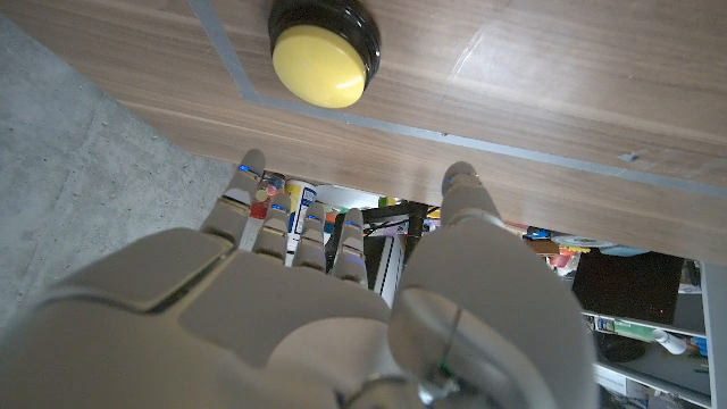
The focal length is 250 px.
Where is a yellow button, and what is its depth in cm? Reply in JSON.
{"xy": [316, 60], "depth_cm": 17.6}
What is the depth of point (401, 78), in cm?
22.3
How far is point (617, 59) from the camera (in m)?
0.170
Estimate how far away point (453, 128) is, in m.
0.276
